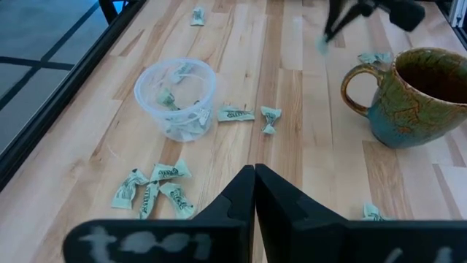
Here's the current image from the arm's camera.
### From the wrist camera, does the cup seen at (176, 84) show up left or right of the gripper?
left

### Robot, is the glazed mug seen at (417, 109) under 50 centimetres from your finger tips? Reply YES or NO.
YES

### how far do I still have to push forward to be even with the cup seen at (176, 84)
around 27.0 centimetres

